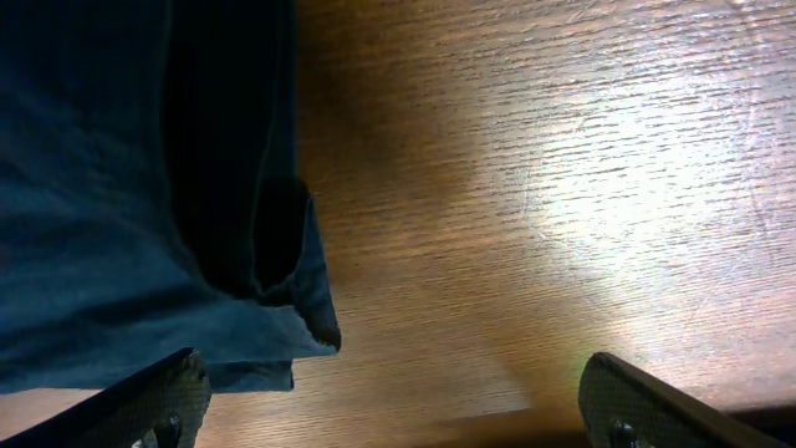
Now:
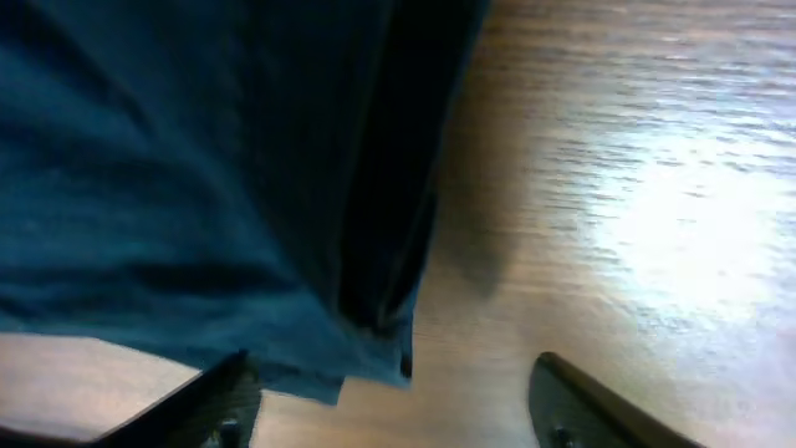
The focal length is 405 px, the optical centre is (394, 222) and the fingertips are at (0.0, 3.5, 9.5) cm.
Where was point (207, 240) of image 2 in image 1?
[140, 274]
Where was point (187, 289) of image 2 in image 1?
[133, 318]
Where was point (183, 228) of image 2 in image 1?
[118, 268]
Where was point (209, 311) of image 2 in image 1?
[157, 332]
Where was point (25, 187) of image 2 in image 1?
out of view
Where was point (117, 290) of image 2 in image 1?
[76, 334]
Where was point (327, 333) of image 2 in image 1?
[262, 326]
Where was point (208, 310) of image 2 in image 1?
[155, 331]
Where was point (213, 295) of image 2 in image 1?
[156, 318]
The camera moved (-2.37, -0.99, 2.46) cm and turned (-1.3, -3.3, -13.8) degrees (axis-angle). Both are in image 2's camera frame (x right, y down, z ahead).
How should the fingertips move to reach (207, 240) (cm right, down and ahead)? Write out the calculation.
Same point in image 1: (140, 274)
Lens distortion: small
Corrected for the turn = (140, 274) rotated by (1.3, 3.3, 13.8) degrees = (168, 206)
Disparity in x = 168 - 207 = -39 px
Pixels from centre = 168 - 394 = -226 px
Depth = (focal length * move right - pixels from centre * move ahead) / disparity = (405 * (-2.37) - (-226) * 2.46) / (-39) = (-959.85 - (-555.96)) / (-39) = -403.89 / (-39) = 10.4 cm
Right of the camera = (x - centre x) * depth / focal length = (207 - 394) * 10.4 / 405 = -4.8 cm
Down from the camera = (y - centre y) * depth / focal length = (240 - 222) * 10.4 / 405 = 0.5 cm
From the fingertips = (right, down, depth) - fingertips = (-4.8, 0.5, 10.4) - (0.0, 3.5, 9.5) = (-4.8, -3.0, 0.9) cm
Would closing now pinch that exact spot? no
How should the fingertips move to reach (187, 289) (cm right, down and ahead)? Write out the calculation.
Same point in image 1: (133, 318)
Lens distortion: small
Corrected for the turn = (133, 318) rotated by (1.3, 3.3, 13.8) degrees = (152, 246)
Disparity in y = 246 - 289 = -43 px
Pixels from centre = 246 - 222 = 24 px
Depth = (focal length * move down - pixels from centre * move ahead) / disparity = (405 * (-0.99) - 24 * 2.46) / (-43) = (-400.95 - 59.04) / (-43) = -459.99 / (-43) = 10.7 cm
Right of the camera = (x - centre x) * depth / focal length = (187 - 394) * 10.7 / 405 = -5.5 cm
Down from the camera = (y - centre y) * depth / focal length = (289 - 222) * 10.7 / 405 = 1.8 cm
From the fingertips = (right, down, depth) - fingertips = (-5.5, 1.8, 10.7) - (0.0, 3.5, 9.5) = (-5.5, -1.7, 1.2) cm
Would closing now pinch that exact spot? no
